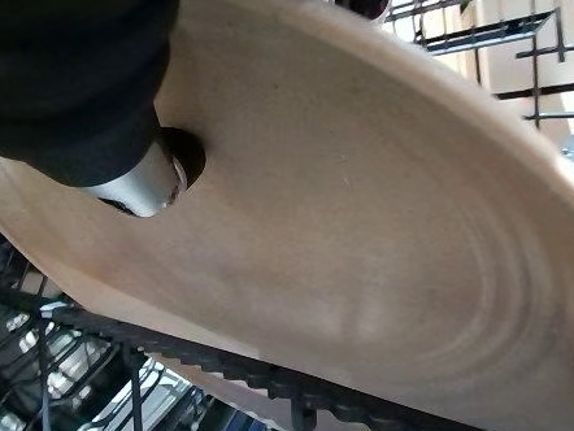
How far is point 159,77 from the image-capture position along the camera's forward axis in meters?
0.062

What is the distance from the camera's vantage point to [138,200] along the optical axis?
3.41 inches

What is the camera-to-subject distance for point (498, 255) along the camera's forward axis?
96mm

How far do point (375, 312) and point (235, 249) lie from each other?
0.164 ft

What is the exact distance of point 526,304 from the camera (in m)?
0.102

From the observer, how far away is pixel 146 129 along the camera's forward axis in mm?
68

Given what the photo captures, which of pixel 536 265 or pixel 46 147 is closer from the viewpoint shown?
pixel 46 147

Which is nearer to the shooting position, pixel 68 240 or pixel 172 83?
pixel 172 83

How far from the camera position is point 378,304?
0.441ft

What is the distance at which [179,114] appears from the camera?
0.100m

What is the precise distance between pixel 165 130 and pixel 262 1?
0.054 meters

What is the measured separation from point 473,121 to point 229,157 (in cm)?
5.9

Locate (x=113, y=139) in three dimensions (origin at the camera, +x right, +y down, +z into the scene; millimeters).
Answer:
(-27, -12, 61)

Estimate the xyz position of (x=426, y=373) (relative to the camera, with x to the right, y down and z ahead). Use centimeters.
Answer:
(4.4, 5.0, 14.3)

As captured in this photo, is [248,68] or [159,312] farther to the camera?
[159,312]

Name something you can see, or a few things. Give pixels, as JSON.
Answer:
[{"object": "plate", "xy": [366, 266]}]

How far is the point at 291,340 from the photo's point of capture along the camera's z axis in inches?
6.89
